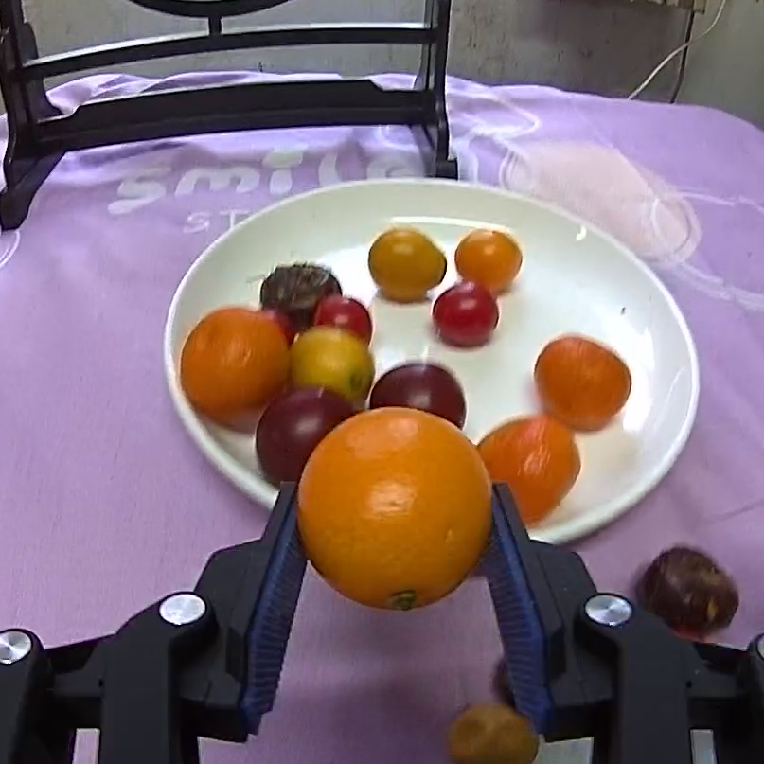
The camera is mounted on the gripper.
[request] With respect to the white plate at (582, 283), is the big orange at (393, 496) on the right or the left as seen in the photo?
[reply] left
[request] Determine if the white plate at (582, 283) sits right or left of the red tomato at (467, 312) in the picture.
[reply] right
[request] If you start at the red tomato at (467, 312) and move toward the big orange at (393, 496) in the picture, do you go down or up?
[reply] down
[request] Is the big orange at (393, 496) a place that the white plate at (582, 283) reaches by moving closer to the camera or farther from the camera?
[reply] closer
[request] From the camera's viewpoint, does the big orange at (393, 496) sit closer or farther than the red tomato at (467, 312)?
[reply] closer
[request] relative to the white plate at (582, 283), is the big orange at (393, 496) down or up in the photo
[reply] down
